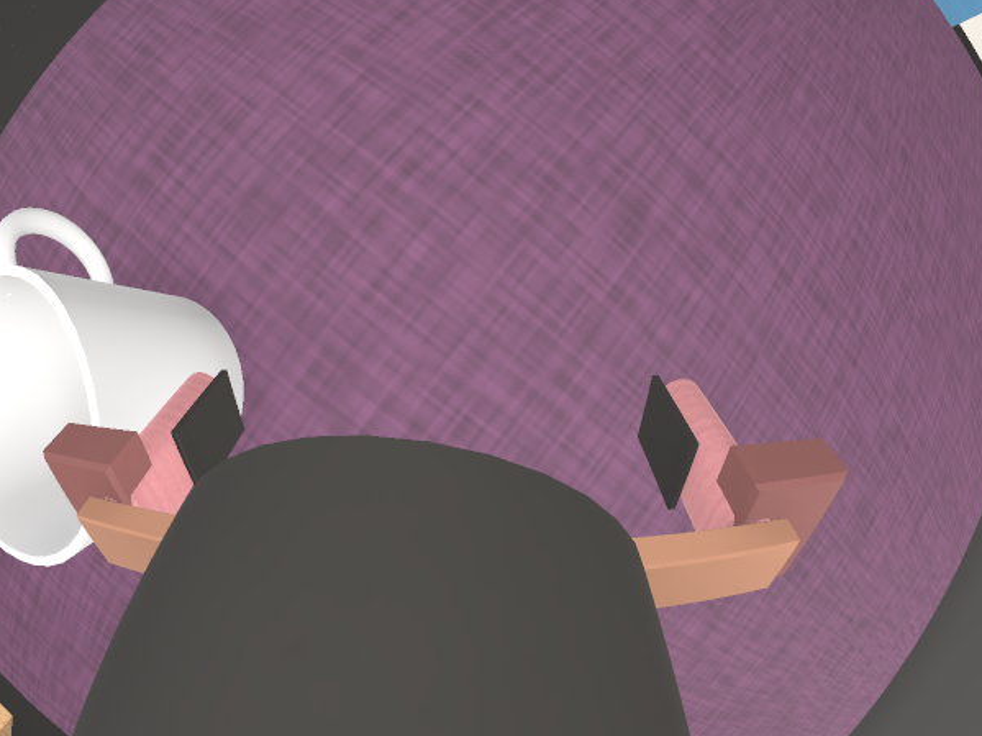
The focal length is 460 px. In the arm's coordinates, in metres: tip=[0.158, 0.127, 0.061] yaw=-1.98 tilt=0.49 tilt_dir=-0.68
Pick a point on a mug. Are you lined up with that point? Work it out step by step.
Mug: at (46, 381)
Spot straight below the gripper: (422, 374)
Offset right in the picture: about -0.165 m
Offset up in the picture: about -0.001 m
Picture right, in the arm's axes = (cos(yaw), sin(yaw)) = (cos(-1.98), sin(-1.98)) = (-0.398, -0.917)
Picture up, in the arm's axes = (-sin(yaw), cos(yaw)) = (0.917, -0.398)
Move = offset right * picture right + offset up * picture up = -0.165 * (-0.398, -0.917) + (-0.001) * (0.917, -0.398) = (0.065, 0.152) m
Goal = tip + move = (0.158, 0.127) + (0.065, 0.152) = (0.223, 0.279) m
Length of the move = sqrt(0.065^2 + 0.152^2) = 0.165 m
Lined up (within 0.02 m)? 0.165 >= 0.02, so no
